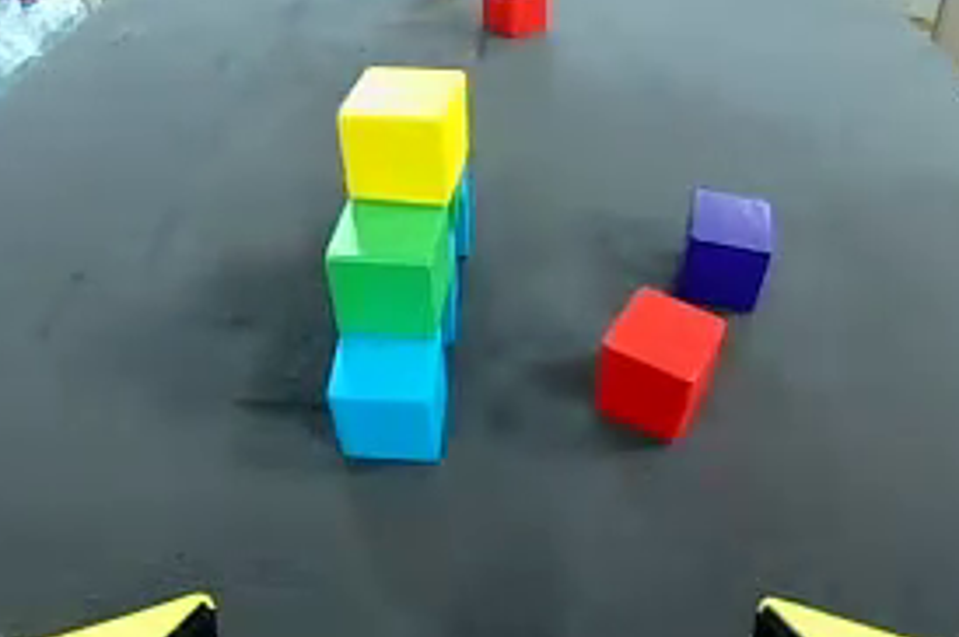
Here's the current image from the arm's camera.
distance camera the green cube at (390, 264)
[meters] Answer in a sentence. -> The distance between the lens and the green cube at (390, 264) is 0.197 meters.
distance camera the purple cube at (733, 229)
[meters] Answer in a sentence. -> The distance between the lens and the purple cube at (733, 229) is 0.250 meters.
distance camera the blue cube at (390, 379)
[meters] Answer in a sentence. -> The distance between the lens and the blue cube at (390, 379) is 0.205 meters.
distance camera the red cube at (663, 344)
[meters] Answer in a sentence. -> The distance between the lens and the red cube at (663, 344) is 0.214 meters.
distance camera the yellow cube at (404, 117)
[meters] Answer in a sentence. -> The distance between the lens and the yellow cube at (404, 117) is 0.190 meters.
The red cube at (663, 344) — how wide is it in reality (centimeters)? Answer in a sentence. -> The span of the red cube at (663, 344) from edge to edge is 3.3 centimeters.
